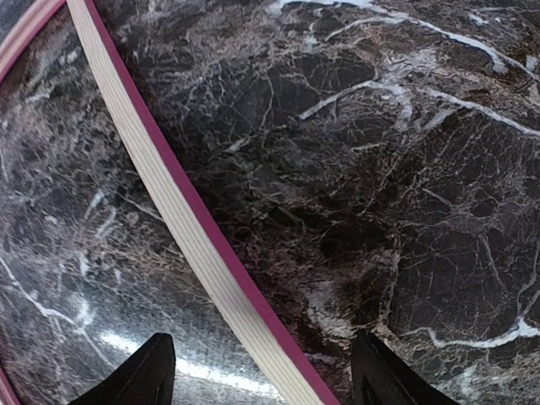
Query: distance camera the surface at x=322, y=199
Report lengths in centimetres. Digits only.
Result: 13.2
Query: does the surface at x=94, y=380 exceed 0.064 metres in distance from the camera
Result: Yes.
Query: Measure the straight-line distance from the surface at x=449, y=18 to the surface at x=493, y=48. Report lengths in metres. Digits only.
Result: 0.031
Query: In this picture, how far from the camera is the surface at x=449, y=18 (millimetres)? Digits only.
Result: 119
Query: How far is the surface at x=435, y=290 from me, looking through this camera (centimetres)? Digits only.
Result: 11.7
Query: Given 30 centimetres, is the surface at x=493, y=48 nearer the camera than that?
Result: Yes.
